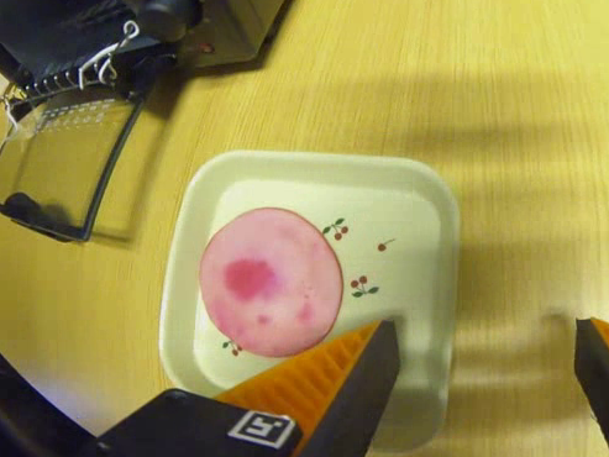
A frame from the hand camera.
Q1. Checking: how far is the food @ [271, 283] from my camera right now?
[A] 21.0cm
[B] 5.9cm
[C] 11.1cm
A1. [A]

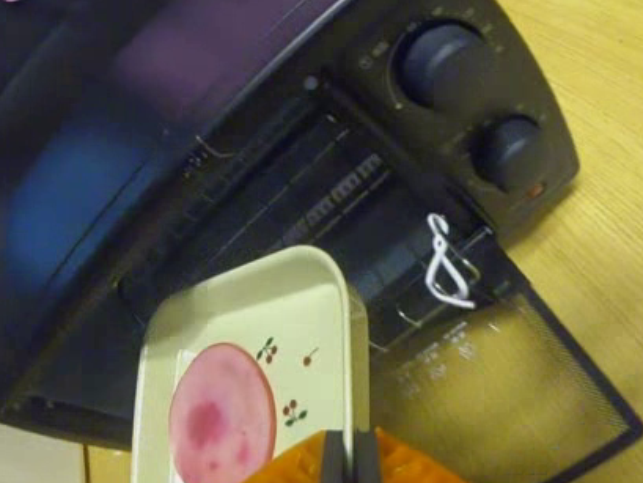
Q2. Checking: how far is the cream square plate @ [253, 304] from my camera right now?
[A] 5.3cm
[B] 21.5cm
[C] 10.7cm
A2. [B]

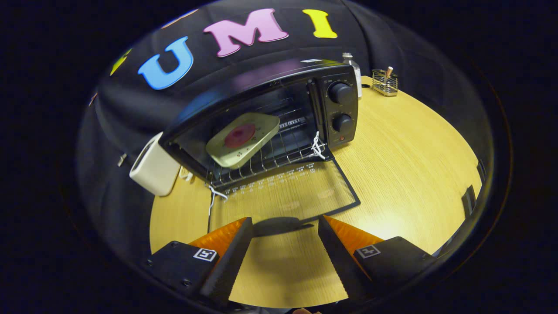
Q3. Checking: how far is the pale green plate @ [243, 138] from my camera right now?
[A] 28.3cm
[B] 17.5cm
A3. [A]

